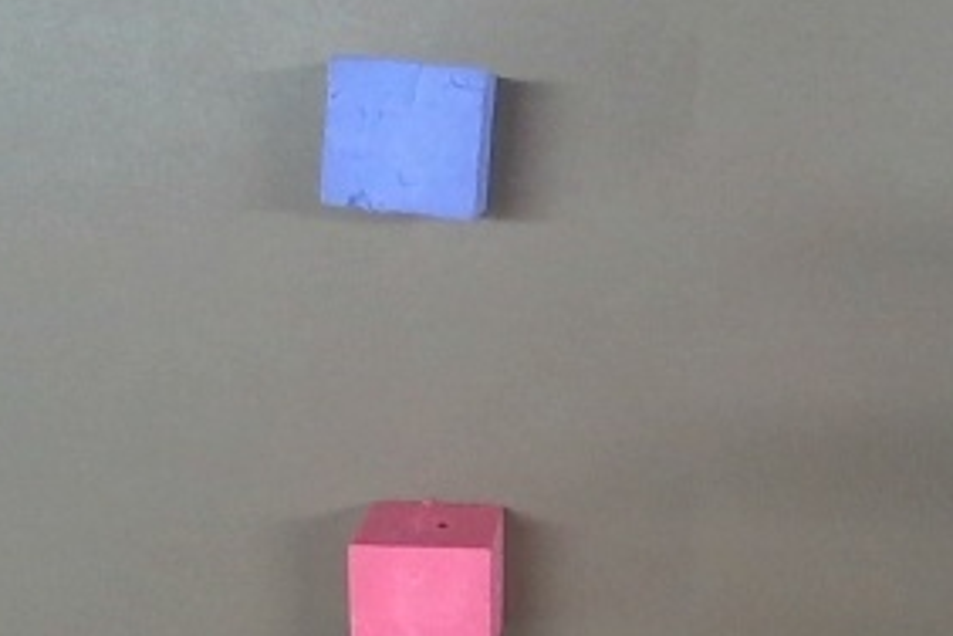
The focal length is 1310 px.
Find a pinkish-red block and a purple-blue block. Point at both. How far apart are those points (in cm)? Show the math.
Pinkish-red block: pixel (424, 573), depth ~ 54.6 cm
Purple-blue block: pixel (407, 140), depth ~ 51.4 cm
Difference in the image plane ~ 17.5 cm
Depth difference = 54.6 - 51.4 = 3.2 cm
Straight-line distance = sqrt(difference in the image plane**2 + depth difference**2) = sqrt(17.5**2 + 3.2**2) = 17.8 cm
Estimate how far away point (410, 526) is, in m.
0.57
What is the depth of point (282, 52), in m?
0.57
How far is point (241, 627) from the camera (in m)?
0.61
